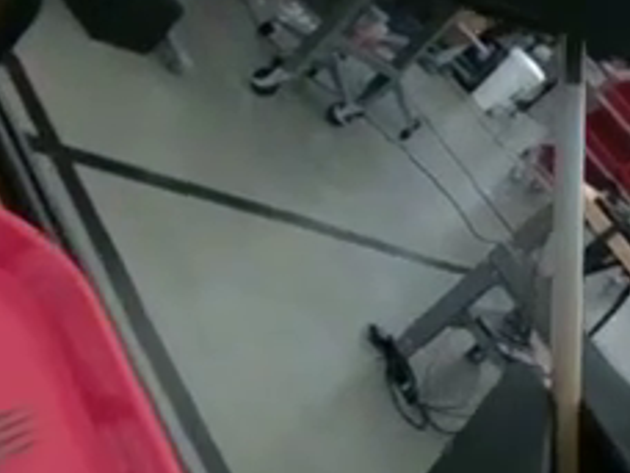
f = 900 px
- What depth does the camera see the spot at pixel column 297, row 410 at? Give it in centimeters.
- The spot at pixel column 297, row 410 sits about 233.4 centimeters away.
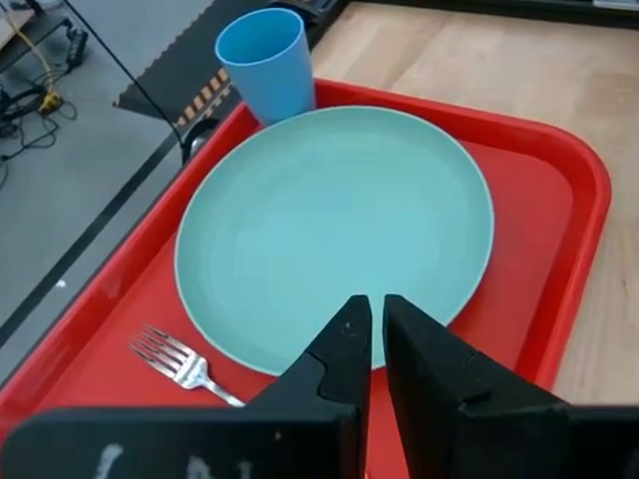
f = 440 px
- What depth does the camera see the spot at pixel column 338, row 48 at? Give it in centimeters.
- The spot at pixel column 338, row 48 sits about 50.2 centimeters away.
